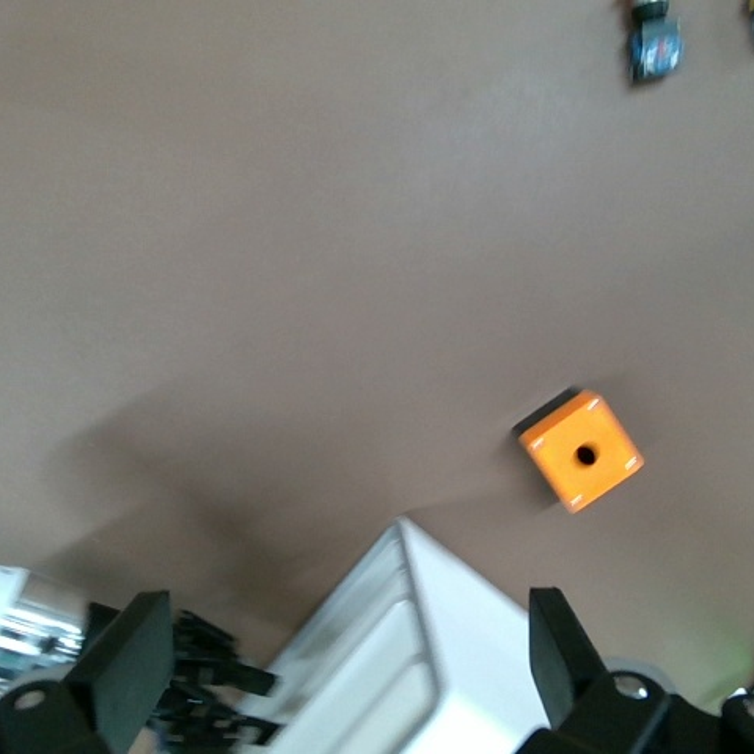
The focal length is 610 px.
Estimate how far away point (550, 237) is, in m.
0.56
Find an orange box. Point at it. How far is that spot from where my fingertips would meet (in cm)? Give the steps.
Where the fingertips would meet: pixel (350, 600), depth ≈ 16.4 cm
Orange box: pixel (572, 435), depth ≈ 52.4 cm
Forward = object depth - fingertip depth = 52.4 - 16.4 = 36.0 cm
Right of the fingertips ≈ 16.8 cm
Down from the fingertips ≈ -1.1 cm
Straight-line distance = √(forward² + right² + down²) = √(36.0² + 16.8² + (-1.1)²) = 39.7 cm
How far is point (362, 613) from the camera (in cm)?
50.6
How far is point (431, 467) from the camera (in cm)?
58.7
